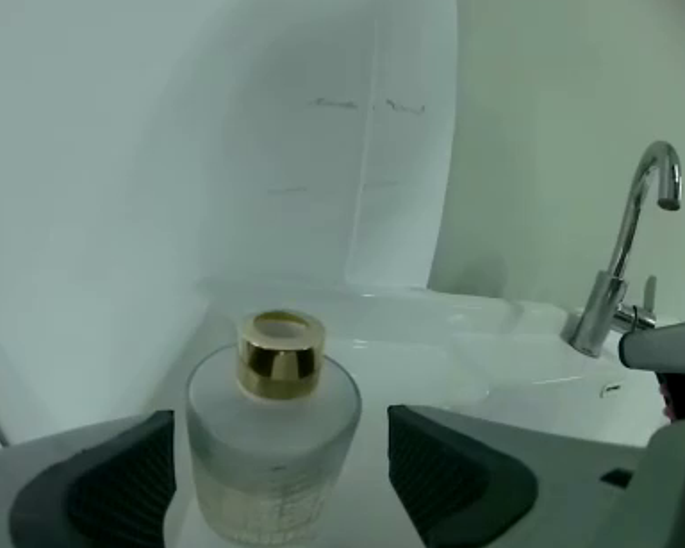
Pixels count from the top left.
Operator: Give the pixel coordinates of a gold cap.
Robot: (282, 352)
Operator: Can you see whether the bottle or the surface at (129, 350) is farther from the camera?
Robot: the surface at (129, 350)
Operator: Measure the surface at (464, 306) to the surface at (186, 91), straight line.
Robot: approximately 40.1 cm
